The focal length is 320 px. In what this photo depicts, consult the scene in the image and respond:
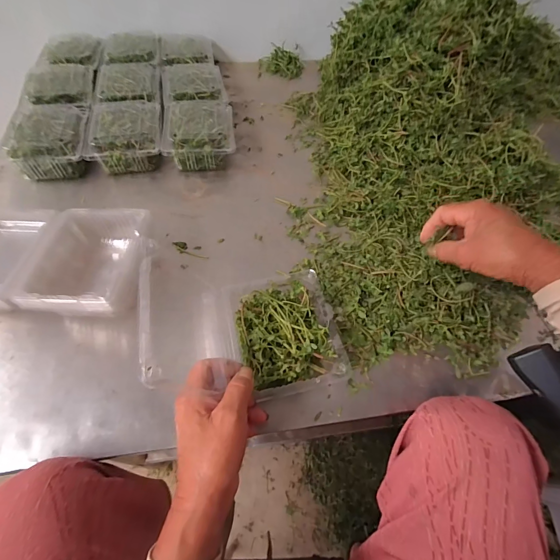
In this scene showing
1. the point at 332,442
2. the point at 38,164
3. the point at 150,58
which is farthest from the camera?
the point at 332,442

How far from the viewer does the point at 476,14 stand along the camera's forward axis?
540 mm

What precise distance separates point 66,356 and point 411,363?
38.9 cm

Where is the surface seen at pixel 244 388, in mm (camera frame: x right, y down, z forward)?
(-31, 95, 284)

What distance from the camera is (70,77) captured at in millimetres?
570

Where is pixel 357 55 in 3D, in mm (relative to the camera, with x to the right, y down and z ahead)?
(157, -453, 653)

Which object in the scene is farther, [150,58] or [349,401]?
[150,58]

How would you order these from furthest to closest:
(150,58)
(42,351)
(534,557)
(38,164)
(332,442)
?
(332,442) > (150,58) > (38,164) > (42,351) > (534,557)

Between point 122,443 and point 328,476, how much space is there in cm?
82.2

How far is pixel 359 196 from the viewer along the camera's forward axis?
511 mm

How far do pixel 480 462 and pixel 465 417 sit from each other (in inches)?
1.36

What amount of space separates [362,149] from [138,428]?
1.771 ft

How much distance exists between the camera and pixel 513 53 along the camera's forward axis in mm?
649

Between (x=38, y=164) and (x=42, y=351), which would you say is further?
(x=38, y=164)

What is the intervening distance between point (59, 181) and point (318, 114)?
0.486m

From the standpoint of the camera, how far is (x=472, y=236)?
0.316 meters

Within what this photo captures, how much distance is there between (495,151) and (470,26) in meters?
0.223

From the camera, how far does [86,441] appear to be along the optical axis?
320 mm

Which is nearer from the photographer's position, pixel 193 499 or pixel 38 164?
pixel 193 499

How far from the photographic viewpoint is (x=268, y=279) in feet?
1.409

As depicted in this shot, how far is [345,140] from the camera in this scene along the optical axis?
580 millimetres

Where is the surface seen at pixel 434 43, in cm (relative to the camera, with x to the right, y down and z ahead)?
(25.6, -39.3, 53.8)

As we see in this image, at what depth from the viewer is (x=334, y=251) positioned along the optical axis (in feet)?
1.521
